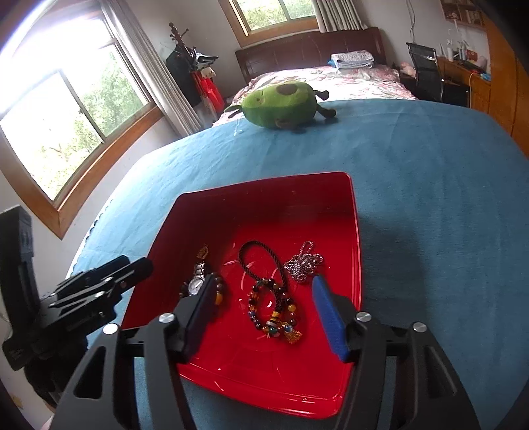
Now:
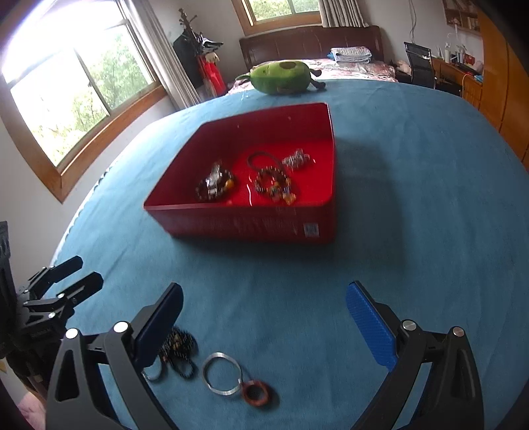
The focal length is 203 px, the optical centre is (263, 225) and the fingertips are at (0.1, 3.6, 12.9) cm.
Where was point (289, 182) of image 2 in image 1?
[293, 309]
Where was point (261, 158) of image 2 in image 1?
[257, 254]
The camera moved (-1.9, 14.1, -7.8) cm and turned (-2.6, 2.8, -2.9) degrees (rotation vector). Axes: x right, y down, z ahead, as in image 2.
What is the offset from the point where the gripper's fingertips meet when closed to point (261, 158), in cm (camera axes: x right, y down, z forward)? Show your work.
Same point in image 1: (257, 254)
Lens distortion: small
With the camera's turn undone = (257, 254) rotated by (2.6, -2.8, 2.9) degrees = (246, 244)
Shift in y = 244 - 158 = 86 px
Pixels from centre = 244 - 225 = 19 px
Depth = (focal length · move down - pixels from centre · move ahead) / shift = (203 · 14.1 - 19 · (-7.8)) / 86 = (2862.3 - (-148.2)) / 86 = 3010.5 / 86 = 35.0 cm
Right of the camera ≈ -0.4 cm
Down from the camera ≈ -12.0 cm
From the fingertips = (right, down, depth) - fingertips = (-0.4, -12.0, 35.0) - (0.1, 3.6, 12.9) = (-0.5, -15.6, 22.1) cm
Between the fingers? no
